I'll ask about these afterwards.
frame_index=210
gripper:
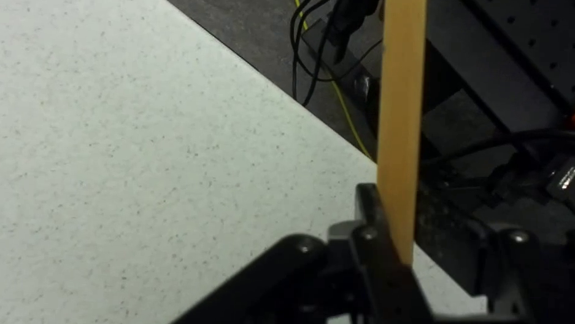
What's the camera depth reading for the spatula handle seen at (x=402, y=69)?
5.9 inches.
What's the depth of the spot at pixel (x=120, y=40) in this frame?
12.5 inches.
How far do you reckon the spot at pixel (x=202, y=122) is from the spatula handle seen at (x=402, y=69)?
7.4 inches.
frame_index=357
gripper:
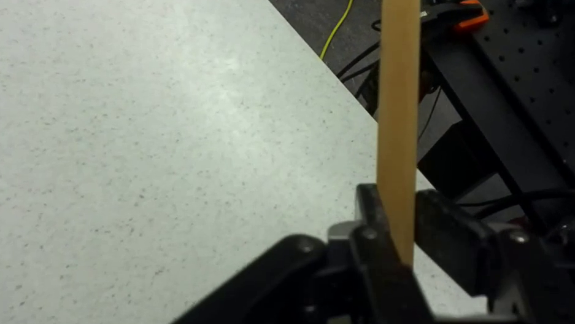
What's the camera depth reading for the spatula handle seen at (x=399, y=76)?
6.1 inches.
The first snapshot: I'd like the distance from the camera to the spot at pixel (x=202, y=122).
12.2 inches.
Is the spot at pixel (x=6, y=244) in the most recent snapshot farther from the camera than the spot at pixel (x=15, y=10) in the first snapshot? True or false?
False.
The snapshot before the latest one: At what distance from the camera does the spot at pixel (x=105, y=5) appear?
12.6 inches.
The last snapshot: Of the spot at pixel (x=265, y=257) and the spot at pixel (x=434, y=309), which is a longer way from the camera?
The spot at pixel (x=434, y=309).
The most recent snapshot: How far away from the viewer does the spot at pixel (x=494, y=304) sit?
3.7 inches.
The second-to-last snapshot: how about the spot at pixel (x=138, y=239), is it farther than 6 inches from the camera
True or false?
True.
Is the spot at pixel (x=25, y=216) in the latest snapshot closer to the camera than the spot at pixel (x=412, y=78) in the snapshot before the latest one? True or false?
False.
